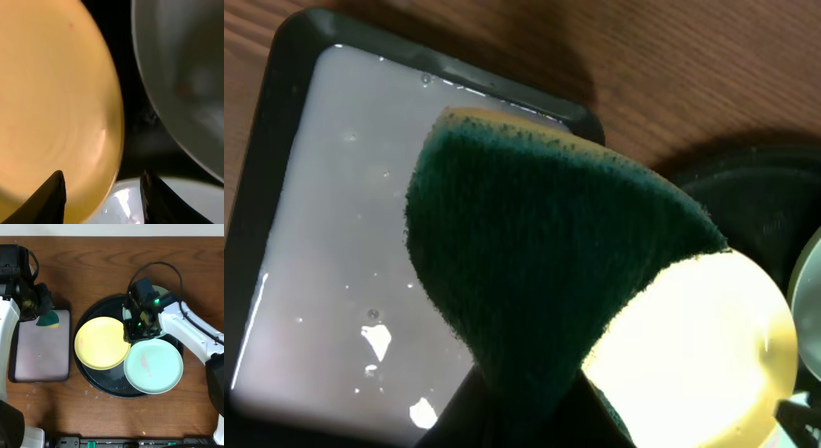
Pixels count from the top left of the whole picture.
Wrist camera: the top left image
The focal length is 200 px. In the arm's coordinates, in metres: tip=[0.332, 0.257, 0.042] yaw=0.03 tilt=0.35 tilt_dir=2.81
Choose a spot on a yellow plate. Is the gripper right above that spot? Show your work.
Yellow plate: at (12, 106)
Spot straight below the gripper: (118, 144)
Offset right in the picture ≈ -0.082 m
Offset up in the picture ≈ 0.018 m
Picture right, in the arm's axes = (cos(yaw), sin(yaw)) = (cos(0.03), sin(0.03)) = (1.000, 0.030)
Picture up, in the arm's axes = (-sin(yaw), cos(yaw)) = (-0.030, 1.000)
Move = offset right × picture right + offset up × picture up = -0.082 × (1.000, 0.030) + 0.018 × (-0.030, 1.000) = (-0.083, 0.016) m
New position = tip + move = (0.332, 0.257) + (-0.083, 0.016) = (0.249, 0.273) m
Distance to move = √((-0.083)² + 0.016²) = 0.085 m
Lined up (within 0.02 m)? 0.085 ≥ 0.02, so no
